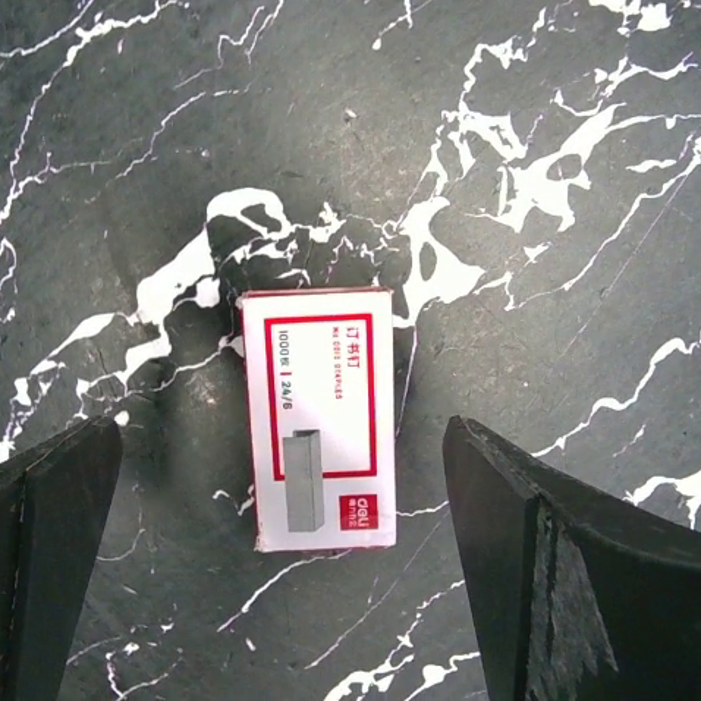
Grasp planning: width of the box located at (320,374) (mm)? 37
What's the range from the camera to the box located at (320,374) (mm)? 161
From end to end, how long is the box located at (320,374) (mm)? 69
